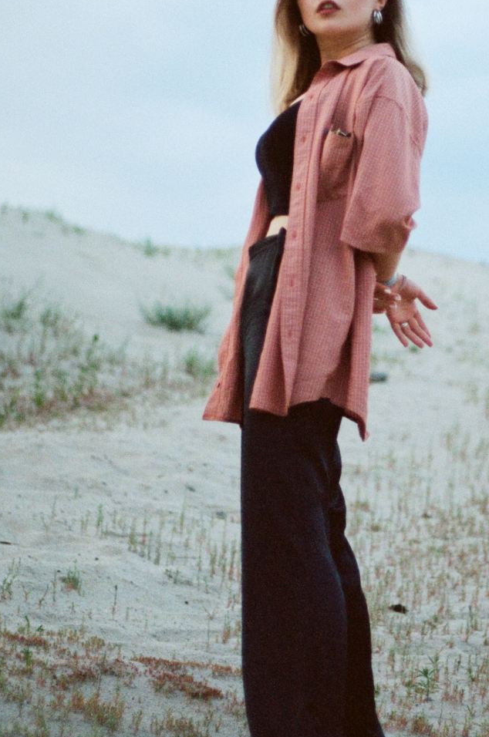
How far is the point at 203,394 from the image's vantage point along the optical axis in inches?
462

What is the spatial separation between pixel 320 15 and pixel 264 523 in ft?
5.14

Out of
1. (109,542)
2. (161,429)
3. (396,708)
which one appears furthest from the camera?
(161,429)

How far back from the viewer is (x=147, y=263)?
18976 millimetres

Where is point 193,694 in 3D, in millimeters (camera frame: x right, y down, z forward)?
(-176, 1182, 4253)

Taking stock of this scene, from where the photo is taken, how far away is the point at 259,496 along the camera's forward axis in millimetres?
3163

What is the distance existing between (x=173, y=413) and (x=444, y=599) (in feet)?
15.8

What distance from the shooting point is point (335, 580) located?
10.4 feet

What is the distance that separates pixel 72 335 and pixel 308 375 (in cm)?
996

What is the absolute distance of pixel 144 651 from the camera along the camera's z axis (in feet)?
15.7

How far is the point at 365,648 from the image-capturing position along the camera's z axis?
350cm

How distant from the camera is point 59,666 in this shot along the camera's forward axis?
4259 millimetres

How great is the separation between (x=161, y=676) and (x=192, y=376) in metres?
8.27

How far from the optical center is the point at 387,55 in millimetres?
3269

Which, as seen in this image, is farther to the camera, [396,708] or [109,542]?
[109,542]

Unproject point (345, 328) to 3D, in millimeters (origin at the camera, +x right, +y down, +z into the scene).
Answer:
(283, -111, 3097)

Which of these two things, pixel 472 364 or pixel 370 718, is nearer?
pixel 370 718

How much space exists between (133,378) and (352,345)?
9.06 meters

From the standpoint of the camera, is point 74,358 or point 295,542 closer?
point 295,542

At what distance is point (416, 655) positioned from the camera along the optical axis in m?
5.14

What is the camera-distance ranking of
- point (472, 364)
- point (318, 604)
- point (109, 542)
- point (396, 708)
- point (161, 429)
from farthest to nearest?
point (472, 364)
point (161, 429)
point (109, 542)
point (396, 708)
point (318, 604)

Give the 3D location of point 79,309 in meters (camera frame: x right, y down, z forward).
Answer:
(-2.15, -0.79, 14.79)

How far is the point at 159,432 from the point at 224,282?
399 inches
